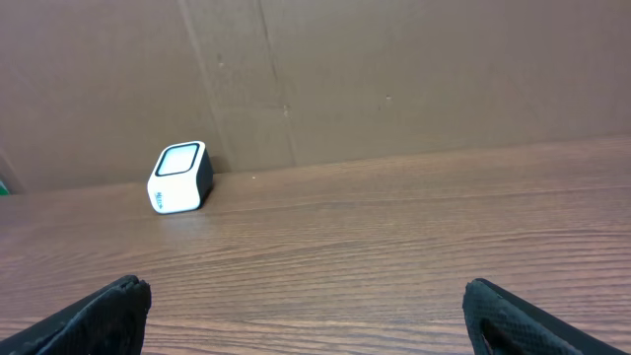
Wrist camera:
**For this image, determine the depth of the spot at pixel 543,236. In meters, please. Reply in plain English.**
The spot at pixel 543,236 appears at a camera distance of 0.352 m.

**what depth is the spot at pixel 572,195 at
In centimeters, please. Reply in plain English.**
The z-distance from the camera to the spot at pixel 572,195 is 40.6 cm.

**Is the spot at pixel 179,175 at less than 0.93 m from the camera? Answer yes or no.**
Yes

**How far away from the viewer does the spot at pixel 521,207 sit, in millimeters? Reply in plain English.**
The distance from the camera to the spot at pixel 521,207 is 404 mm.

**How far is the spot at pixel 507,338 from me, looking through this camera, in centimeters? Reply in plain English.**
The depth of the spot at pixel 507,338 is 7.6 cm.

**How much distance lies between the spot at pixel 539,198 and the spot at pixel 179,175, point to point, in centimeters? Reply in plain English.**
The spot at pixel 539,198 and the spot at pixel 179,175 are 54.0 cm apart.

